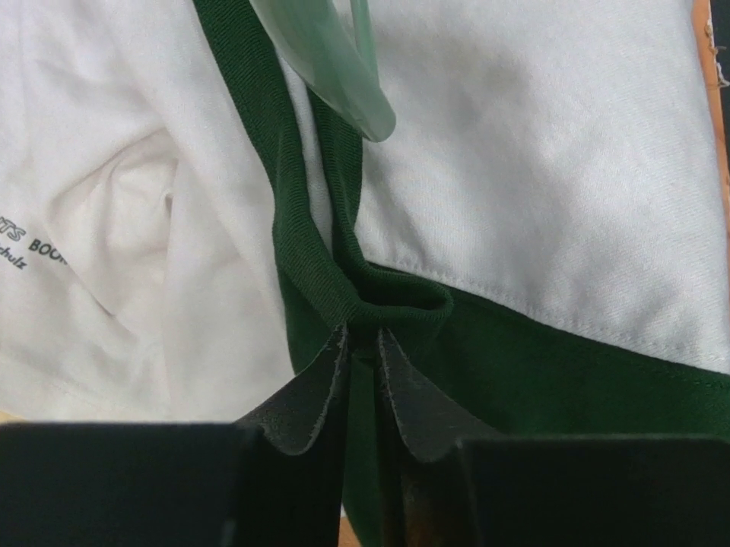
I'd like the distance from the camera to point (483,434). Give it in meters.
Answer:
0.078
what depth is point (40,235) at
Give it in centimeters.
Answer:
21.8
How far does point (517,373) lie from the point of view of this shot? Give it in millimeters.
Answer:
144
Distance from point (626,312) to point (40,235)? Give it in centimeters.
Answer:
23.2
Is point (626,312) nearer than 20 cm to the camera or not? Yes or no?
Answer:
yes
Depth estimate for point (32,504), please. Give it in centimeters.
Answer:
3.1
